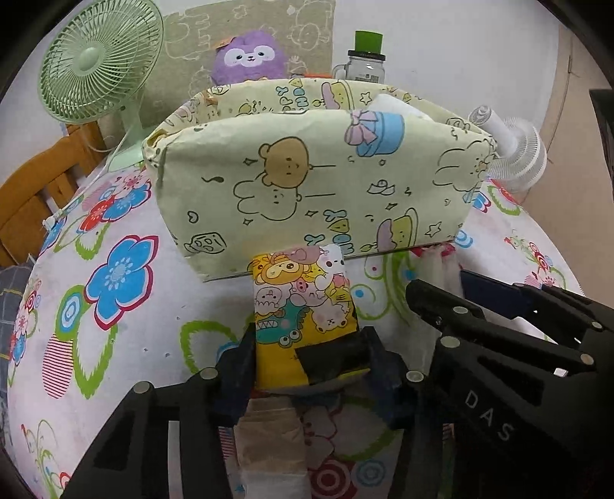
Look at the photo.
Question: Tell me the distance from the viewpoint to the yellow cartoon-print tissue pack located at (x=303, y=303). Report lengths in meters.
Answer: About 0.110 meters from the camera.

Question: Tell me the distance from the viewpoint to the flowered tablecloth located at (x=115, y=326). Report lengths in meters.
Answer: About 0.120 meters from the camera.

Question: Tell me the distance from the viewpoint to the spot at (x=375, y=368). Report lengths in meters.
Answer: About 0.083 meters from the camera.

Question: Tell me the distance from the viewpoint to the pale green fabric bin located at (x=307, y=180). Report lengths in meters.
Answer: About 0.095 meters from the camera.

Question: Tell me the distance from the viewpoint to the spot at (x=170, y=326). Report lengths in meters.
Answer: About 0.125 meters from the camera.

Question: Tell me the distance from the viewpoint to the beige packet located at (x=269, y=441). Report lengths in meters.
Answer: About 0.080 meters from the camera.

